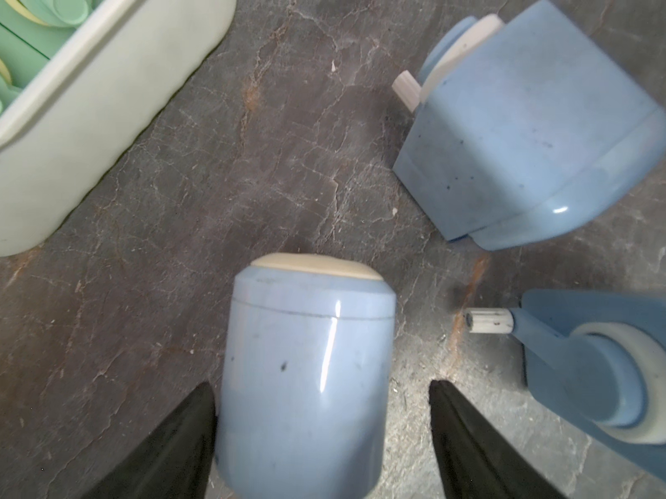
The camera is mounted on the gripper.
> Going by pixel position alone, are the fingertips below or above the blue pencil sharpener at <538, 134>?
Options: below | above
below
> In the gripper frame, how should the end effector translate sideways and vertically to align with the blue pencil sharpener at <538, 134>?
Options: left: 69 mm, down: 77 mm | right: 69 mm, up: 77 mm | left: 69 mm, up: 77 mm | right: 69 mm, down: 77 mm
right: 69 mm, up: 77 mm
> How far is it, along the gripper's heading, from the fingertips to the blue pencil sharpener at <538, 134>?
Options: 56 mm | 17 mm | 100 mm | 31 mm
31 mm
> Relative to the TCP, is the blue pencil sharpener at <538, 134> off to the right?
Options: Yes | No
Yes
